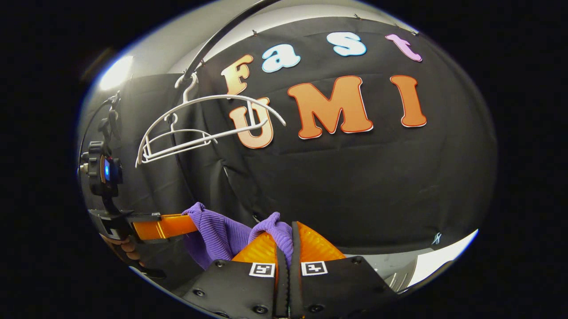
How far is the spot at pixel (352,246) from the spot at pixel (365,111)? (Unit: inches) Digits only.
=> 39.9
So how far away from us is the spot at pixel (372,179) in this picture? (Unit: inches) Digits only.
=> 24.4
How far does the spot at pixel (330,222) lie from the point of view of this shot? (Unit: inches) Digits only.
=> 31.8
I want to know how far the spot at pixel (381,210) is from the camera. (Unit: inches) Digits only.
=> 24.9
